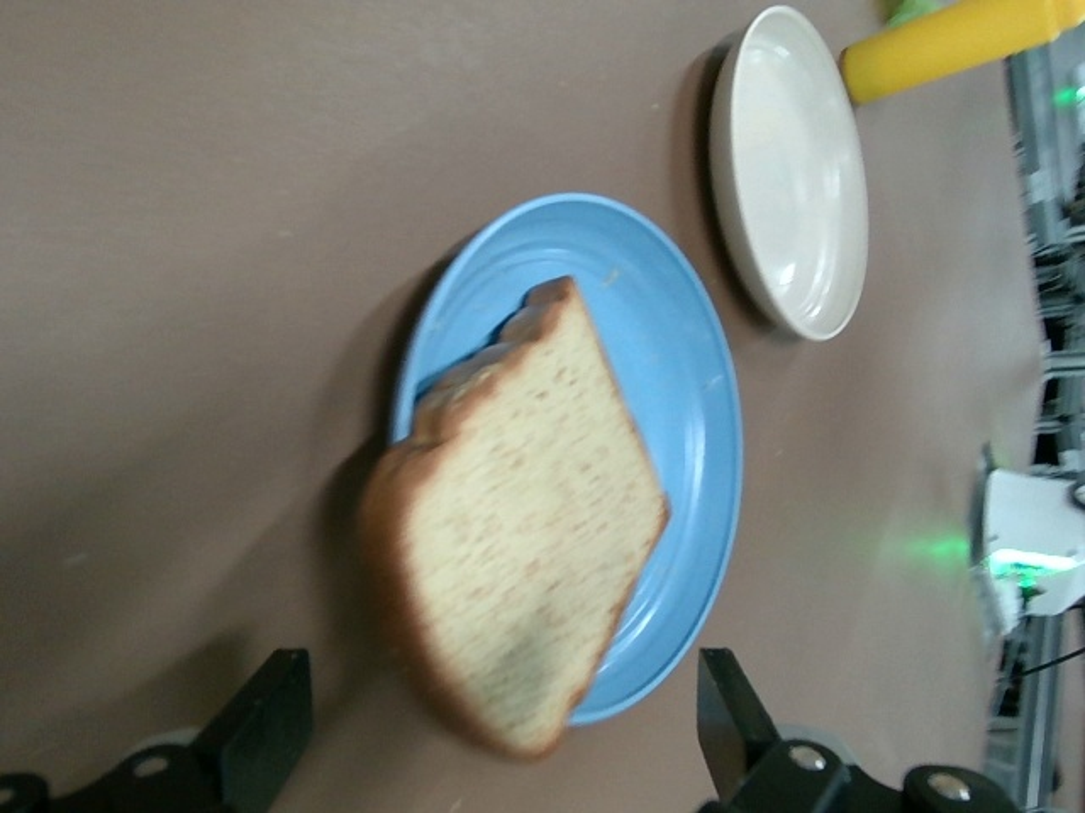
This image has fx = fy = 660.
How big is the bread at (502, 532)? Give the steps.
Actual span ≈ 13.6 cm
Edges: (425, 697), (596, 336)
Span in the image = √((596 − 425)² + (697 − 336)²) = 399 px
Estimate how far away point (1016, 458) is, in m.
1.10
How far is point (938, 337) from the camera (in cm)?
74.5
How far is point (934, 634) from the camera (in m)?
0.70
